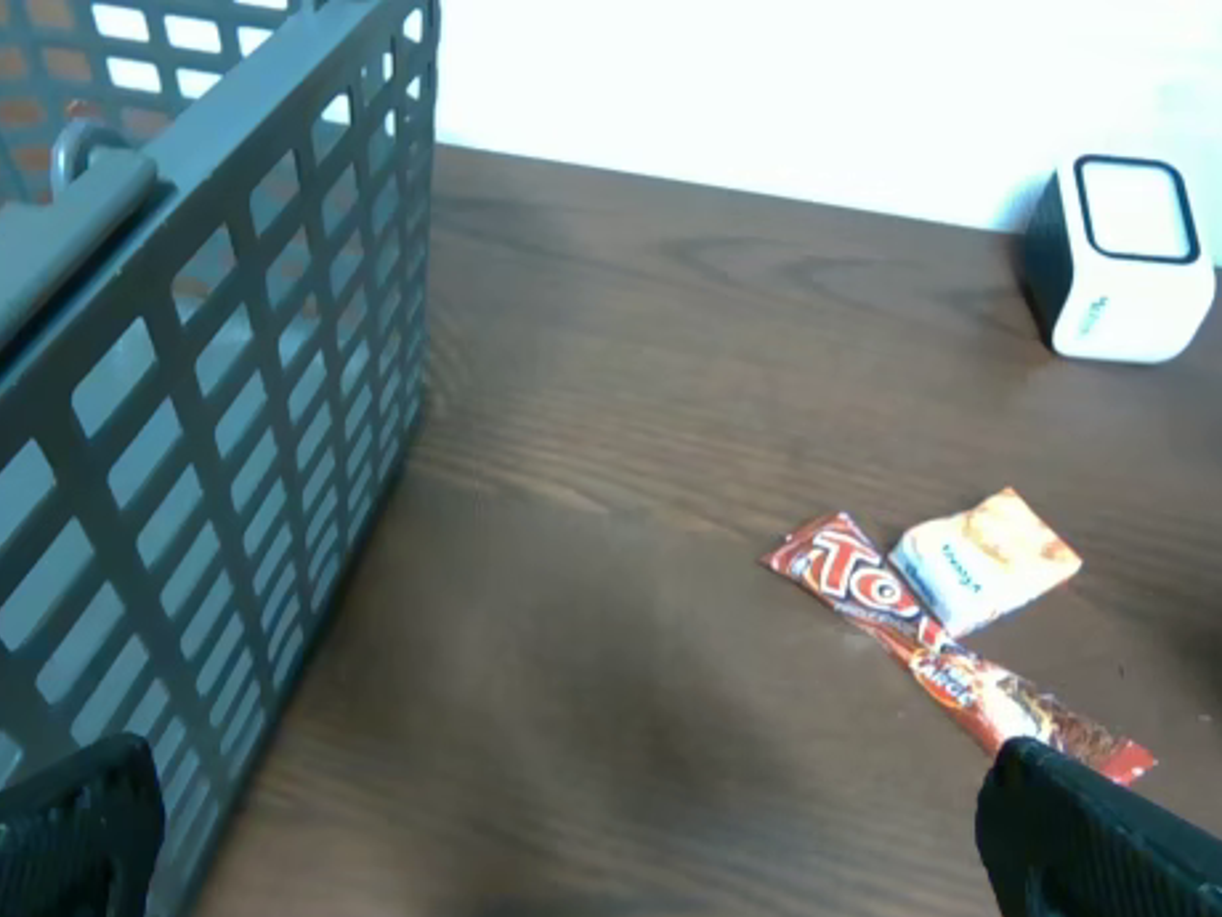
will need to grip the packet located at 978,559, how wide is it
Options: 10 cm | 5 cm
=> 5 cm
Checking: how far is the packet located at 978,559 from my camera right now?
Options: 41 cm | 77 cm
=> 41 cm
